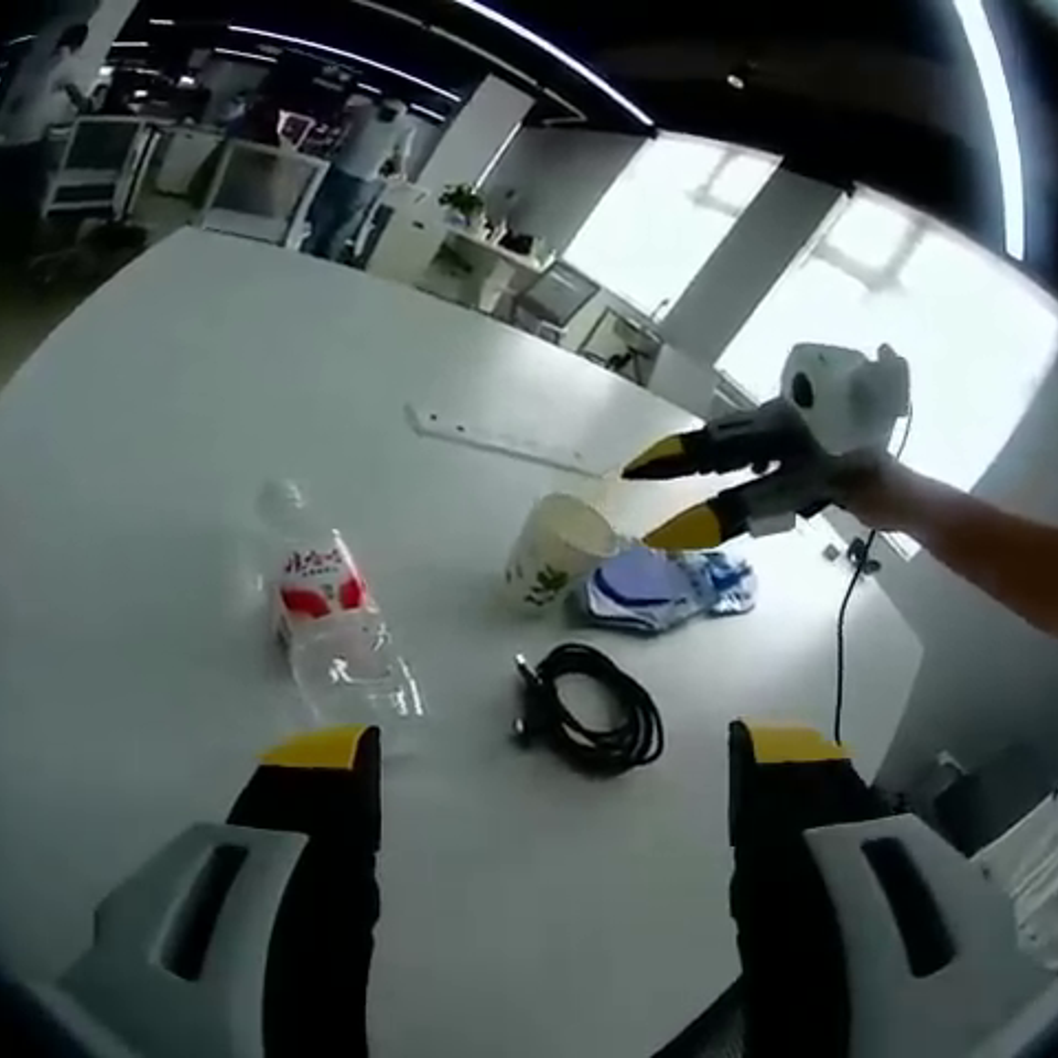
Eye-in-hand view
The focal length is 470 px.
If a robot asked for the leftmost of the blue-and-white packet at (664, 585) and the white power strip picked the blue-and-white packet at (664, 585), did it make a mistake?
yes
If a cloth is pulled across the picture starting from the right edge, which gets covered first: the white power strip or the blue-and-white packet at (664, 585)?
the blue-and-white packet
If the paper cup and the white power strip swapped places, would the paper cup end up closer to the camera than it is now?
no
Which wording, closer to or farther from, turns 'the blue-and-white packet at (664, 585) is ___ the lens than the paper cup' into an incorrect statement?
closer to
